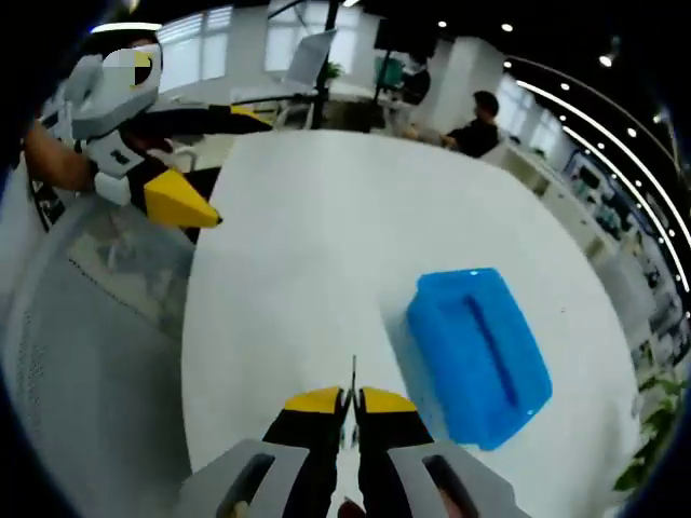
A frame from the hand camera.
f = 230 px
### Judging by depth only, is the point at x=455, y=114 nearer to the viewer than the point at x=323, y=84?
no

### Estimate depth: the point at x=229, y=213. [cm] Round it. Answer in a sentence.
The distance from the camera to the point at x=229, y=213 is 29 cm.

### Report the depth value at the point at x=191, y=427. [cm] Round it. Answer in a sentence.
Looking through the camera, the point at x=191, y=427 is about 13 cm away.

### Range to the point at x=254, y=358 in cm? Round it. Answer in a sentence.
From the lens, the point at x=254, y=358 is about 18 cm away.

### The point at x=269, y=355 closer than the point at x=327, y=280?
yes

